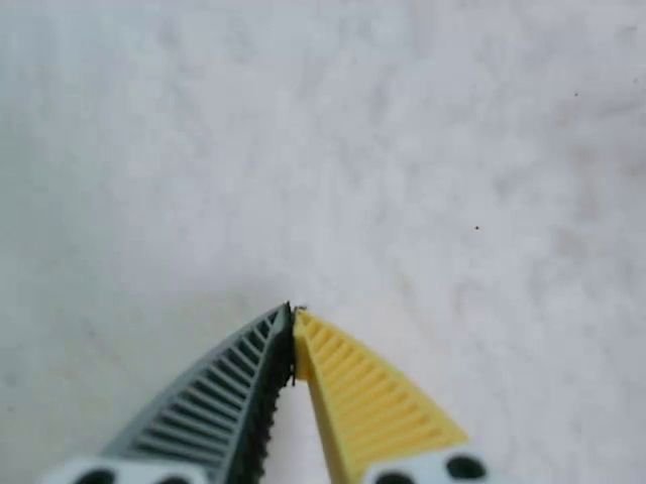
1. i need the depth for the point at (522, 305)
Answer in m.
0.137 m
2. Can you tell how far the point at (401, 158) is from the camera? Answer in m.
0.144 m
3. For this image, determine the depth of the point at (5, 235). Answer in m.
0.142 m
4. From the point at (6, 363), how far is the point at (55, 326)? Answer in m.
0.018 m
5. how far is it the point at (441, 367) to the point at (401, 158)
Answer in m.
0.065 m
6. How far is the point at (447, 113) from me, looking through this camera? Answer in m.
0.146 m
